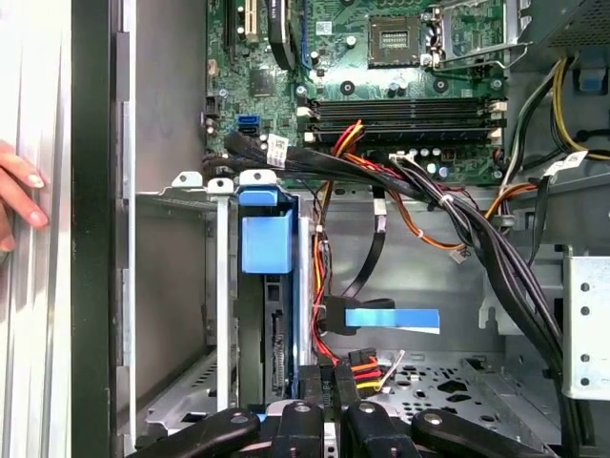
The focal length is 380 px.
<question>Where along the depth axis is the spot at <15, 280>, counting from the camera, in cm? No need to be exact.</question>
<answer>roughly 36 cm</answer>
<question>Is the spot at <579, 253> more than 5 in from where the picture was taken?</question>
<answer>yes</answer>
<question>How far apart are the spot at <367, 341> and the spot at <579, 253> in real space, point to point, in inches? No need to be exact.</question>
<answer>roughly 7 in</answer>
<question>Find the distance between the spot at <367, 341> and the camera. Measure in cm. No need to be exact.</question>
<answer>roughly 33 cm</answer>
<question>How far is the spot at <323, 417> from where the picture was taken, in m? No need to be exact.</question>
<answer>roughly 0.11 m</answer>
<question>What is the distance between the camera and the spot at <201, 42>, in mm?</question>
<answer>roughly 314 mm</answer>
